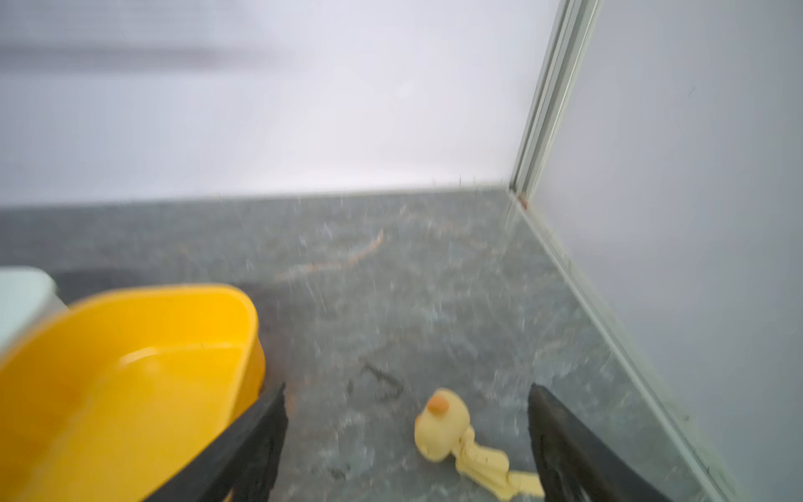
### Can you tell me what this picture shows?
A gripper's dark fingers reach over a grey surface with pale walls behind it, where a small toy-like object lies near an open container.

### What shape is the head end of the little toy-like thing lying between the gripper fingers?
Rounded, like a ball

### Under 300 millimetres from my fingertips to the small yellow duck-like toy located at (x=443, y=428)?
Yes.

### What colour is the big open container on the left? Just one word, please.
Yellow

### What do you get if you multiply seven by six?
Seven multiplied by six is forty-two.

